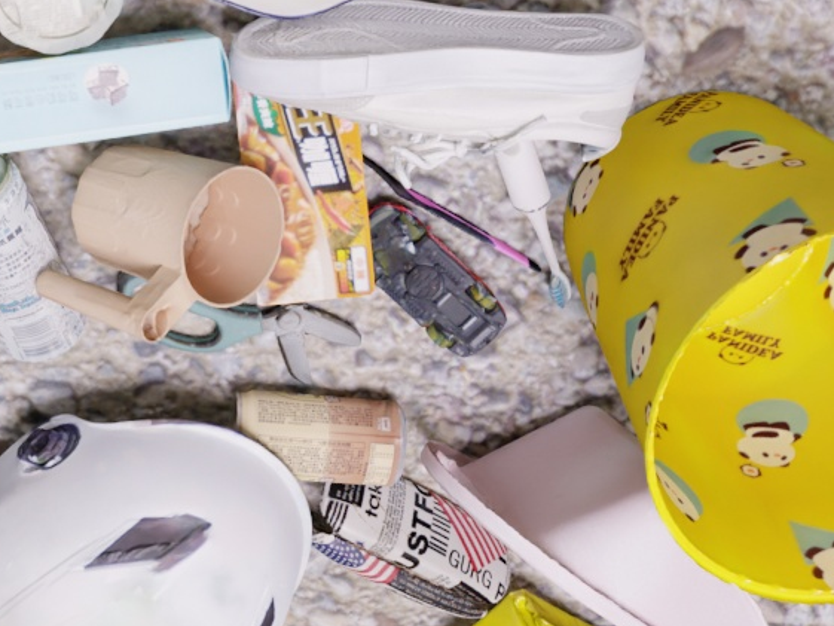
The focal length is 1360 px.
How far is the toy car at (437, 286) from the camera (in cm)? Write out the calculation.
Edges: (371, 203), (499, 335)
True span ≈ 12.1 cm
Apparent span = √((499 − 371)² + (335 − 203)²) = 184 px
Depth = focal length × true span ÷ apparent span = 1360 × 12.1 ÷ 184 = 89.4 cm
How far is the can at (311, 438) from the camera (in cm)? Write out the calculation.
Edges: (237, 427), (405, 437)
True span ≈ 11.5 cm
Apparent span = √((405 − 237)² + (437 − 427)²) = 168 px
Depth = focal length × true span ÷ apparent span = 1360 × 11.5 ÷ 168 = 93.1 cm
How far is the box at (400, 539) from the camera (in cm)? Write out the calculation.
Edges: (323, 496), (509, 588)
True span ≈ 15.0 cm
Apparent span = √((509 − 323)² + (588 − 496)²) = 208 px
Depth = focal length × true span ÷ apparent span = 1360 × 15.0 ÷ 208 = 98.1 cm
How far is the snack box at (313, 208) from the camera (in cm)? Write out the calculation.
Edges: (239, 86), (266, 306)
True span ≈ 13.8 cm
Apparent span = √((266 − 239)² + (306 − 86)²) = 222 px
Depth = focal length × true span ÷ apparent span = 1360 × 13.8 ÷ 222 = 84.5 cm
